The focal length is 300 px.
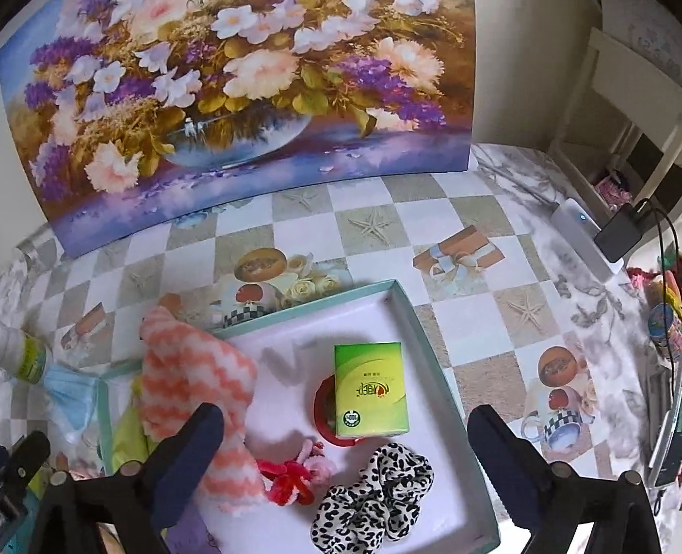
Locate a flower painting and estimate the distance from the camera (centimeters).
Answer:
(240, 89), 25.3 centimeters

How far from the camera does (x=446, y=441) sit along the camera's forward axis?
7.54 inches

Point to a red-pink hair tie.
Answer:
[293, 476]

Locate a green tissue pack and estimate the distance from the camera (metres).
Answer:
(369, 388), 0.181 metres

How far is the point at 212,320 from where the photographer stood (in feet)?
0.841

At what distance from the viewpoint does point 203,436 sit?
0.262ft

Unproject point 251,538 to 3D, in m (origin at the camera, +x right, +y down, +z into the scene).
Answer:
(-0.071, 0.196, 0.154)

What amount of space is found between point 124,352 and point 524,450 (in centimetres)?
33.2

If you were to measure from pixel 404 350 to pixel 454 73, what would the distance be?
311mm

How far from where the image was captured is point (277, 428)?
20.4 centimetres

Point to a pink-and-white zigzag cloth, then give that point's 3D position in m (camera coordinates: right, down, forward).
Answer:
[191,379], at (-0.084, 0.054, 0.144)

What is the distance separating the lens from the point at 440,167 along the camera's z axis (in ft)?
1.145

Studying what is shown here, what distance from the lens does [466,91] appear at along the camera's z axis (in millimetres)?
284

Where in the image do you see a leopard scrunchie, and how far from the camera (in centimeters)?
[377,499], 15.2 centimeters

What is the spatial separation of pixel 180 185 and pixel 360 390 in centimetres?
30.2

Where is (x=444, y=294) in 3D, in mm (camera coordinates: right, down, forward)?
(96, 14, 263)

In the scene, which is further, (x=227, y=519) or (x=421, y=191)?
(x=421, y=191)

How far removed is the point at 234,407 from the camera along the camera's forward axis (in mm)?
156

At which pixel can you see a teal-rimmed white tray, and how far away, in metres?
[428,346], 0.211 metres

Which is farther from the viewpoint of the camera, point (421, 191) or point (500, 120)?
point (500, 120)

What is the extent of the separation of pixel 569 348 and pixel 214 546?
37.1 centimetres

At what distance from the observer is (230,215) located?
32.6 centimetres

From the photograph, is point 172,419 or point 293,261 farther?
point 293,261
